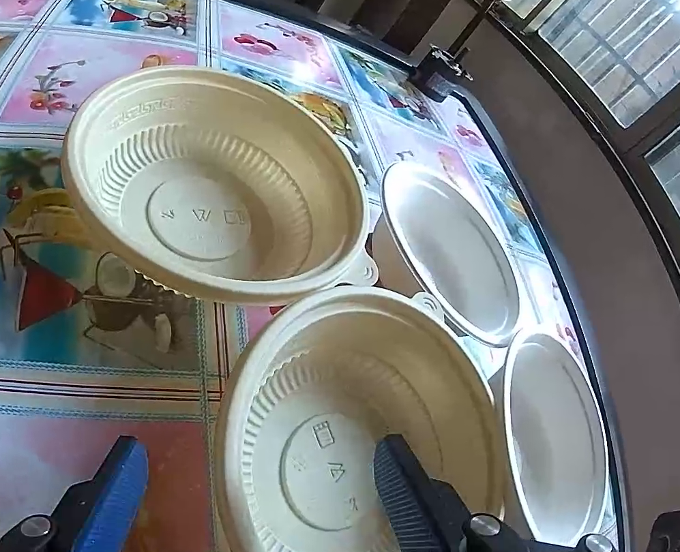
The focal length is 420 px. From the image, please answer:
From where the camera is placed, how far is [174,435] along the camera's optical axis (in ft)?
0.480

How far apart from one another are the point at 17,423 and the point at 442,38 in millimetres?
1722

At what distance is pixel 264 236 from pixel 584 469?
0.887 feet

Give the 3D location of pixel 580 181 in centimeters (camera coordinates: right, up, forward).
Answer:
(73.3, 30.0, 109.8)

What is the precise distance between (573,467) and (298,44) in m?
0.457

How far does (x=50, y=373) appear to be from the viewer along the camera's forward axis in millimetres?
130

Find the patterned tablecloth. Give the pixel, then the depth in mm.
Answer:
(21, 470), 105 mm

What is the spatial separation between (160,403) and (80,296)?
2.28 inches

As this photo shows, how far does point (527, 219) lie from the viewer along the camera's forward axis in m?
0.464

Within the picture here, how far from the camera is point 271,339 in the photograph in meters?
0.136

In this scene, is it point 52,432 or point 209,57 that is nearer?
point 52,432

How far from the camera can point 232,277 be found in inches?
7.74

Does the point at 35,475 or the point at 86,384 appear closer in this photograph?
the point at 35,475

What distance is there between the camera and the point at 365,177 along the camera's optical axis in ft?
1.037

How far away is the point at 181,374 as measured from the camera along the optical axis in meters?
0.161

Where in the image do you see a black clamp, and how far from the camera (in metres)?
(444,68), 0.487 metres

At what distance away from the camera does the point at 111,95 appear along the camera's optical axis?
159mm

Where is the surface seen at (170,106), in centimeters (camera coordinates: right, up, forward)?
(-8.4, 9.2, 19.6)
